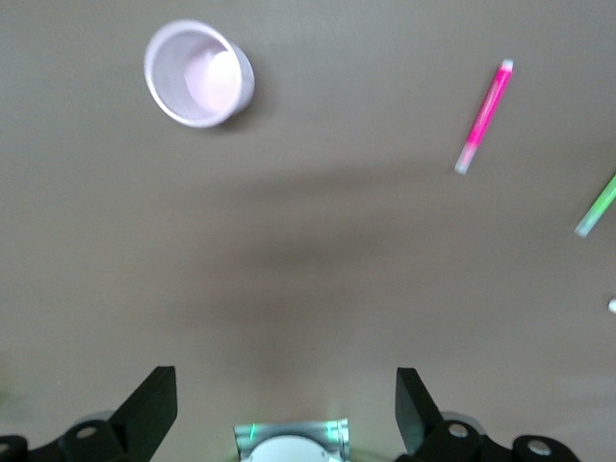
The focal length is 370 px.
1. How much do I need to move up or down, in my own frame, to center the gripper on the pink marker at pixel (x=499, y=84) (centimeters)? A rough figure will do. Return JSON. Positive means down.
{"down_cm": -21}
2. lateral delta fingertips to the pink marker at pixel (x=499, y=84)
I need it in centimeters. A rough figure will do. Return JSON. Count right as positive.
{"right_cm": 22}
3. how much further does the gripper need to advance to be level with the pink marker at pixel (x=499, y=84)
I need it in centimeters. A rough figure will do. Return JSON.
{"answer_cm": 28}
